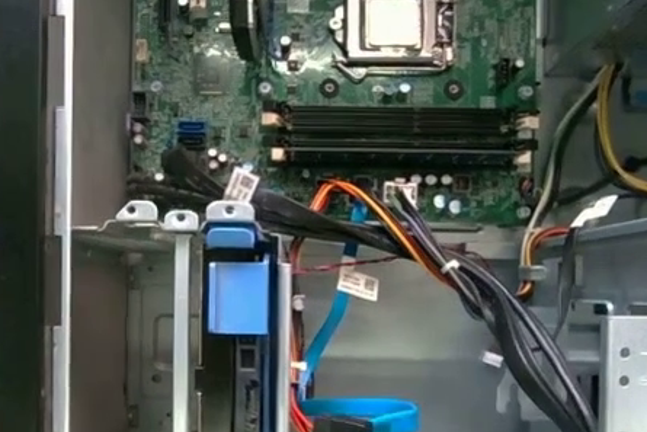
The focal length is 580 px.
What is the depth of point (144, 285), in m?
0.36
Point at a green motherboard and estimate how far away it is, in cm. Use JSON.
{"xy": [351, 108], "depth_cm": 33.9}
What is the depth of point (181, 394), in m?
0.21
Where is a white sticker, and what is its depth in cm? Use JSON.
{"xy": [355, 282], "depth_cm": 30.9}
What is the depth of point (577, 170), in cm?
35.3
